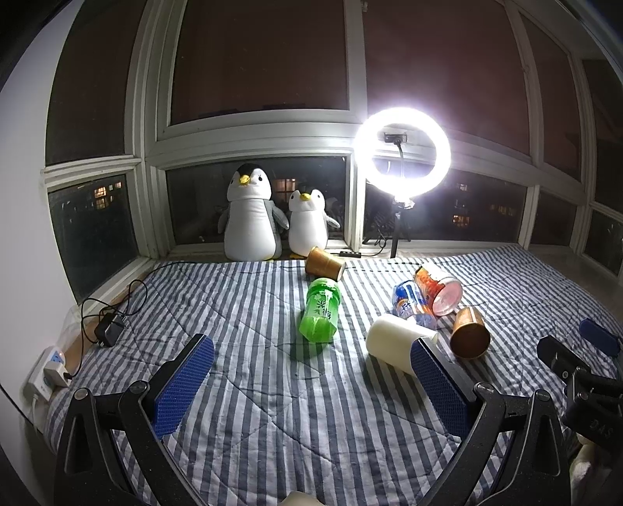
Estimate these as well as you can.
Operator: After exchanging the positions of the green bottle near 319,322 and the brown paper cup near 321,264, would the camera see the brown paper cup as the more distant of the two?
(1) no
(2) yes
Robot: 1
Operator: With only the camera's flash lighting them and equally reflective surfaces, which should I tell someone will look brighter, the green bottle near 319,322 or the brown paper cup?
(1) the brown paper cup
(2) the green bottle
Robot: 2
